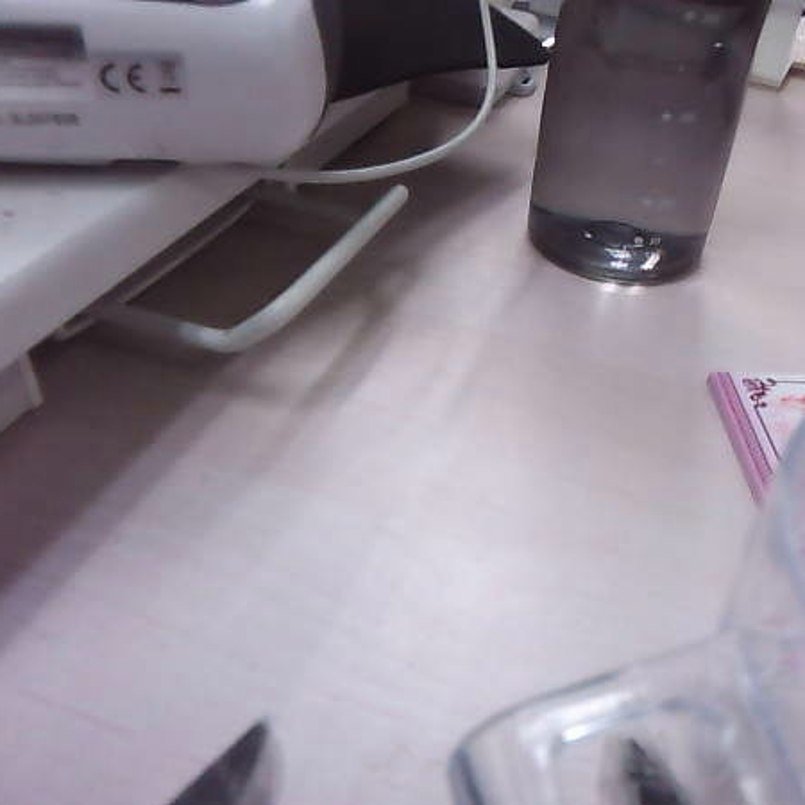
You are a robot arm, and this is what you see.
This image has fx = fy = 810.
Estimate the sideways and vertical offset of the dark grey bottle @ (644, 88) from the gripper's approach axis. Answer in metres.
0.047 m to the right / 0.049 m up
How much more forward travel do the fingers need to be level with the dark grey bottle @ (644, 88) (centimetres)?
21.8 cm
